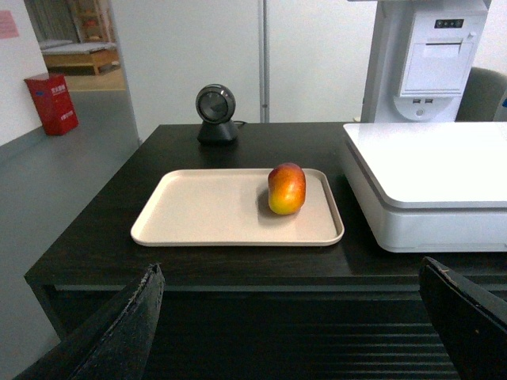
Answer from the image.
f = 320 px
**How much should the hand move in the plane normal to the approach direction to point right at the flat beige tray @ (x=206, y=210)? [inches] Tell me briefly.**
Shift 3.8 in left and 8.2 in down.

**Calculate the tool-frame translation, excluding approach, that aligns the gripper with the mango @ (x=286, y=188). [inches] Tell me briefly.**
Move the gripper 1.2 in right and 6.3 in down.

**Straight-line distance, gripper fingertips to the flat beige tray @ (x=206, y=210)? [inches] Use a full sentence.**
Measured from the fingertips, the flat beige tray @ (x=206, y=210) is 16.6 in away.

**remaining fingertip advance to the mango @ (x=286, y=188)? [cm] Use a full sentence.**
Only counting the approach direction, the mango @ (x=286, y=188) is forward of the fingertip plane by 33.8 cm.

